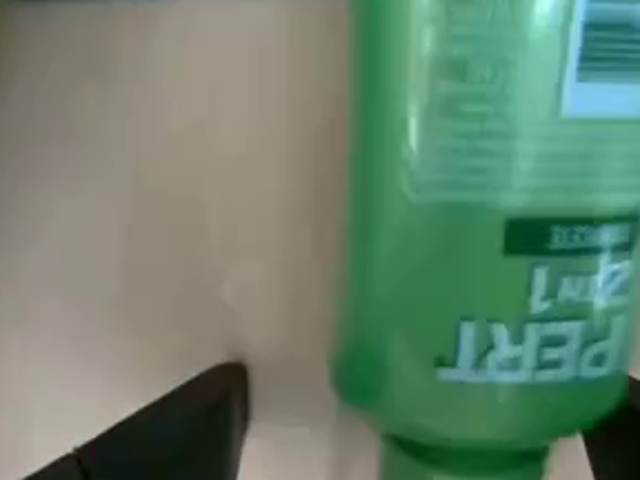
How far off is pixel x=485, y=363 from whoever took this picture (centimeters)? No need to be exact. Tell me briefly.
I'd say 8 cm.
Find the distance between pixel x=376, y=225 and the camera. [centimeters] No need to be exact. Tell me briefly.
Pixel x=376, y=225 sits about 8 cm away.
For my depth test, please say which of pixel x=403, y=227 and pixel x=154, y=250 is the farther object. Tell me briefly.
Pixel x=154, y=250, I'd say.
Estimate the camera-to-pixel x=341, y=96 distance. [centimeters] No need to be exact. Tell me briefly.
10 cm, roughly.
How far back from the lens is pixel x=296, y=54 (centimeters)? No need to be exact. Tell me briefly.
Estimated at 9 cm.
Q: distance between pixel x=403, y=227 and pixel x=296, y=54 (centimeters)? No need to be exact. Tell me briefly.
3 cm
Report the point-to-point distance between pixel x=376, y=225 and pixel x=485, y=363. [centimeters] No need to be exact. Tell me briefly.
I'd say 2 cm.
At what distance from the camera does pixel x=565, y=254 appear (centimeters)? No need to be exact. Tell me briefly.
It's roughly 7 cm from the lens.
